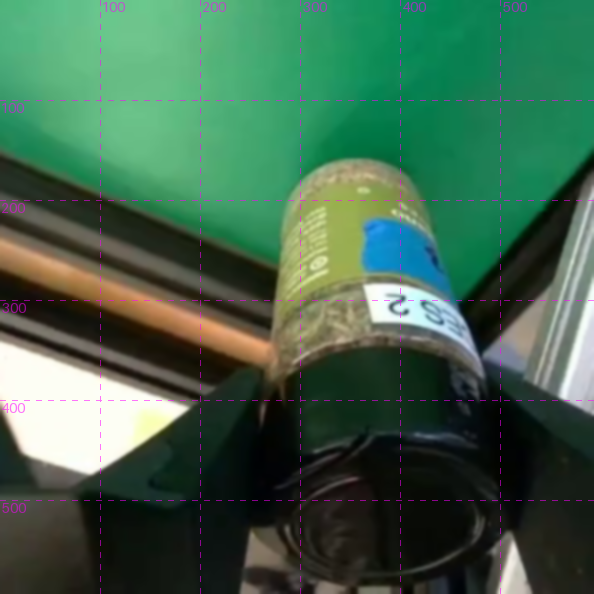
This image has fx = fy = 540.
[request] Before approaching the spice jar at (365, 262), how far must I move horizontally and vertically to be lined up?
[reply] 1 mm to the right / 26 mm up
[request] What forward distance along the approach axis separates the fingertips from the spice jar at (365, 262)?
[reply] Around 9 mm
